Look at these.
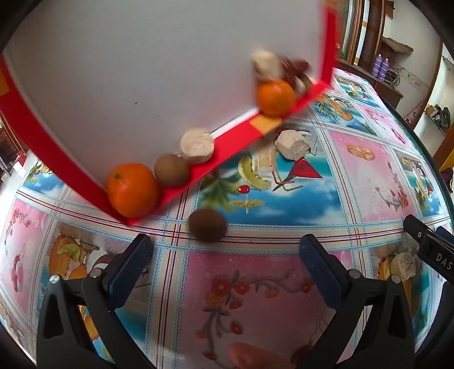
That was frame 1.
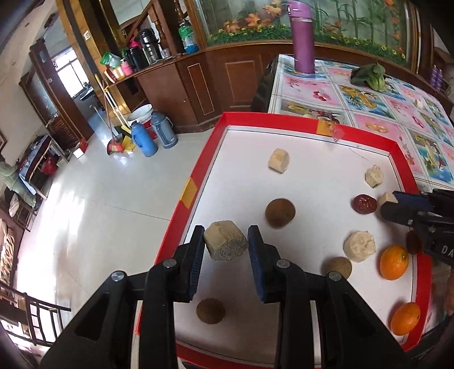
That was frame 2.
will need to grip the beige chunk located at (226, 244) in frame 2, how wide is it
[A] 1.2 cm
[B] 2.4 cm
B

